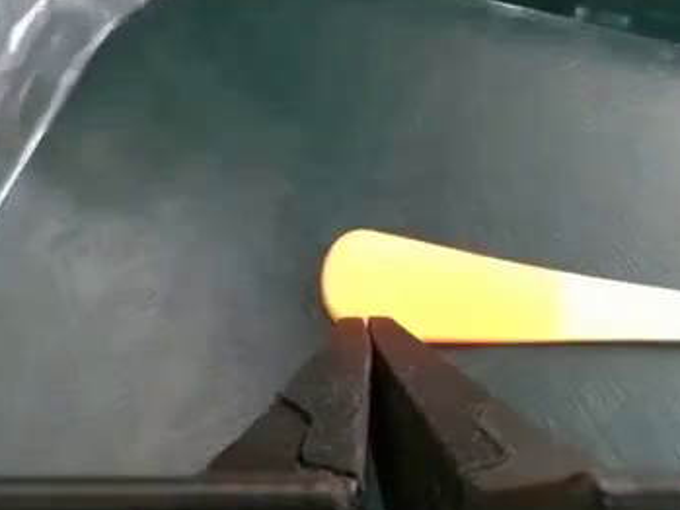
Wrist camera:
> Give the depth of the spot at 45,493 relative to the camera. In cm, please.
3 centimeters
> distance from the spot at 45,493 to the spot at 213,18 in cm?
13 centimeters
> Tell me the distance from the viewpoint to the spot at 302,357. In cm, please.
11 centimeters
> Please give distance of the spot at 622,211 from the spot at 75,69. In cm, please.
12 centimeters
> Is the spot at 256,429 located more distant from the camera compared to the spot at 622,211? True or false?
False
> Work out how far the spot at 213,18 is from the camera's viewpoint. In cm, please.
14 centimeters
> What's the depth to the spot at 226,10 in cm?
14 centimeters
